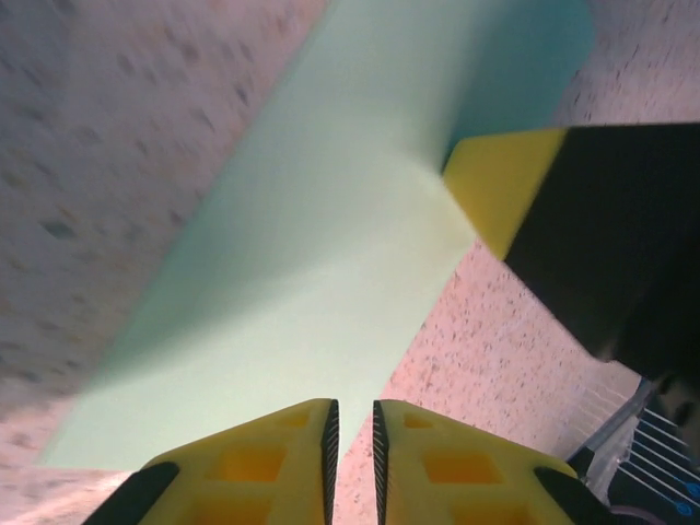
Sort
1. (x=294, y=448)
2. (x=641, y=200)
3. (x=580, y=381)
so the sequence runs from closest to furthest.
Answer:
(x=294, y=448), (x=641, y=200), (x=580, y=381)

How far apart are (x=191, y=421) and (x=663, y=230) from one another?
0.121 meters

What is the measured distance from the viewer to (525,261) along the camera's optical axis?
107mm

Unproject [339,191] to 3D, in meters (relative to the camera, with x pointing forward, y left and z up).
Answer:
(0.115, 0.003, 0.019)

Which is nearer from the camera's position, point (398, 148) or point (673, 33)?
point (398, 148)

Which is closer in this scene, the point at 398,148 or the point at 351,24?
the point at 351,24

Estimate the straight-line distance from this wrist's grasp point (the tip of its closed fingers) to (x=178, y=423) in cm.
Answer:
4.9

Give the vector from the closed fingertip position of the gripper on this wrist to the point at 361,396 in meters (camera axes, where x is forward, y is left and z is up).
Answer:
(0.063, -0.003, -0.015)

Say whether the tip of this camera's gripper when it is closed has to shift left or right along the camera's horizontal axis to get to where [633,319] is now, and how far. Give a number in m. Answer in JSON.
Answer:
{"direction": "right", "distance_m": 0.063}

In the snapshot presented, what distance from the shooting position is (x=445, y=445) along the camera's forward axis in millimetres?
69

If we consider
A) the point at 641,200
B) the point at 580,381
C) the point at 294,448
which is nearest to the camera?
the point at 294,448

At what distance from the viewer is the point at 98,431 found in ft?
0.316

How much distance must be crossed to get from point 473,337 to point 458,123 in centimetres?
10.1

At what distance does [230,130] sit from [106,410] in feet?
0.225

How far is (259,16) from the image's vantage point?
85 millimetres

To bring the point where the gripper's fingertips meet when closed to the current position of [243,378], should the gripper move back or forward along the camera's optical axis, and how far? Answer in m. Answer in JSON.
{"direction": "forward", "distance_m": 0.024}

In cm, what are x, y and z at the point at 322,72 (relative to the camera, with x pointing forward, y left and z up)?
(9.9, 0.6, 4.4)

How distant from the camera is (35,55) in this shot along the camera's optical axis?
6.6 cm

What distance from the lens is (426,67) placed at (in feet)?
0.387

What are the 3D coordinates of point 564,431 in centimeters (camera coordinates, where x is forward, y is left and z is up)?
(36.9, -18.8, -14.8)

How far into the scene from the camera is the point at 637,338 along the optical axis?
0.098 metres

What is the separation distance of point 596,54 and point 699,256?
12.1 centimetres

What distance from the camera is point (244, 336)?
11.2 cm

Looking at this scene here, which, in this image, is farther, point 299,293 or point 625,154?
point 299,293

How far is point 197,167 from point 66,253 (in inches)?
1.16

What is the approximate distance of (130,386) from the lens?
0.097 meters

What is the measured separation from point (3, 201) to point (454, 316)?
15.1cm
